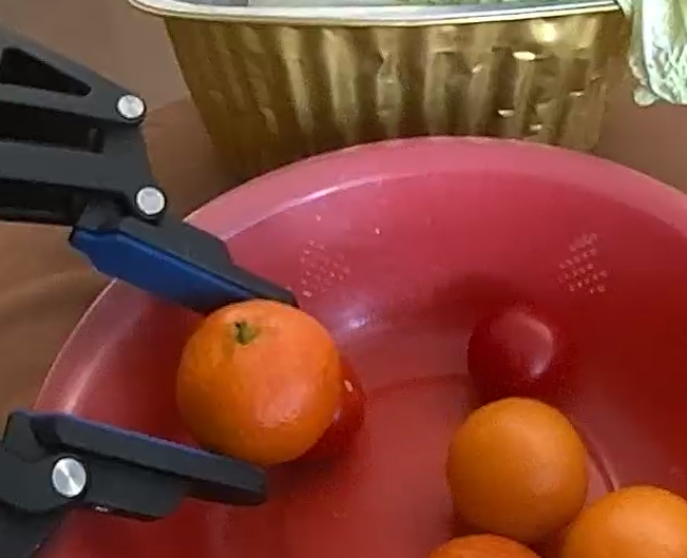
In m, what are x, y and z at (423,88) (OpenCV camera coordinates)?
(0.024, -0.067, 0.218)

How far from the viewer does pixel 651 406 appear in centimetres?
16.4

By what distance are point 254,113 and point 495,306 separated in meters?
0.120

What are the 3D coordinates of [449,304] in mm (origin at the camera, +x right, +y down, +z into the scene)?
(33, 8, 202)

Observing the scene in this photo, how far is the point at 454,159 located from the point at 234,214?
65mm

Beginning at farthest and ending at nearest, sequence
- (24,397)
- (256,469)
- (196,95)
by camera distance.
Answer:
(196,95)
(24,397)
(256,469)

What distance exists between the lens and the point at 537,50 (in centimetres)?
20.4

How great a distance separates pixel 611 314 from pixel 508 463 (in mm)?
64

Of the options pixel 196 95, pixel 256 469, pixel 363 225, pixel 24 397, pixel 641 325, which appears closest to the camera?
pixel 256 469

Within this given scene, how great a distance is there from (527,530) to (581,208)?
93mm

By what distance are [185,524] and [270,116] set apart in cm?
14.7

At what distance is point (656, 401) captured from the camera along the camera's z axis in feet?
0.534

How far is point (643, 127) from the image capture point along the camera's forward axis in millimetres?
297

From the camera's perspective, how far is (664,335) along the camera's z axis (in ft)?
0.534

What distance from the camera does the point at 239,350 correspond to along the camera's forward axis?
0.137 m

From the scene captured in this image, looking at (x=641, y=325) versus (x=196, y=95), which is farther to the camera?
(x=196, y=95)

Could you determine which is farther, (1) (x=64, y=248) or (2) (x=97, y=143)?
(1) (x=64, y=248)

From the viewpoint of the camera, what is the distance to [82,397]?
15.0 centimetres

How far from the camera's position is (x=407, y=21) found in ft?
0.599

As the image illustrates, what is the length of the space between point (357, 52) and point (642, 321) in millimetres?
124

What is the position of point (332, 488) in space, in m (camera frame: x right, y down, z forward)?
(-0.004, 0.059, 0.177)

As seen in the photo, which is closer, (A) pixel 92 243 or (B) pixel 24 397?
(A) pixel 92 243

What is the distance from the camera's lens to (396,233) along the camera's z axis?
19.7 cm
